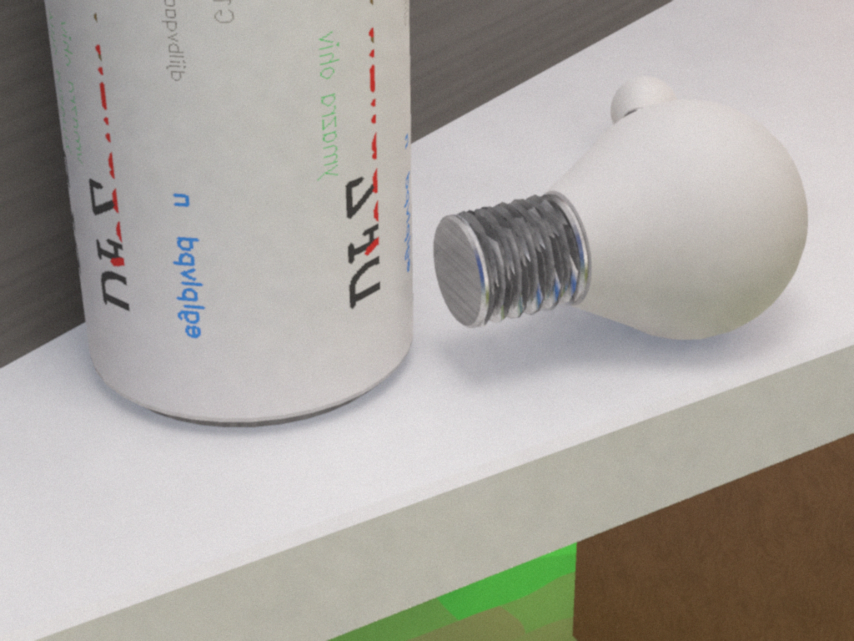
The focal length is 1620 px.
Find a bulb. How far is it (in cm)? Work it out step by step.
Position in the image: (640, 229)
Endpoints: (509, 317), (792, 161)
Size in pixels = sqrt((792 - 509)^2 + (317 - 161)^2) = 323 px
Physical size ≈ 7.2 cm
Depth = focal length * physical size / size in pixels = 1620 * 7.2 / 323 = 36.1 cm
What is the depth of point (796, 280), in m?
0.40
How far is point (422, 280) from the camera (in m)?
0.40
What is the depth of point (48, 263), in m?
0.37
